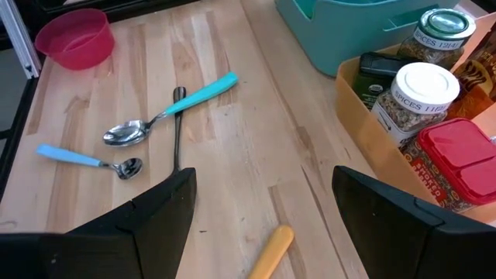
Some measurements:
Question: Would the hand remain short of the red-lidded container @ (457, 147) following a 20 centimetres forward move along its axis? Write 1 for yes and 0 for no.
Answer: 0

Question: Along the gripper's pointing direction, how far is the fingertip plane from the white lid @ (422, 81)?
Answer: 10.3 centimetres

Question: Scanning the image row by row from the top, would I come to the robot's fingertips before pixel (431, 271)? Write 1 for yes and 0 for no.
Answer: 1

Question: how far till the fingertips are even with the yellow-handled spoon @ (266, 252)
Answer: 9.0 centimetres

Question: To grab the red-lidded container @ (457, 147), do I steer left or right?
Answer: right

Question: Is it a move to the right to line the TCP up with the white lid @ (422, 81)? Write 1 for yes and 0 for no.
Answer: 1

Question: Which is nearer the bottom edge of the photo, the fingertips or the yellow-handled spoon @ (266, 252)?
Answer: the yellow-handled spoon @ (266, 252)

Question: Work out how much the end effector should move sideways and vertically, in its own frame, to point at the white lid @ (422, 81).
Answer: 12.7 centimetres right, 2.8 centimetres up

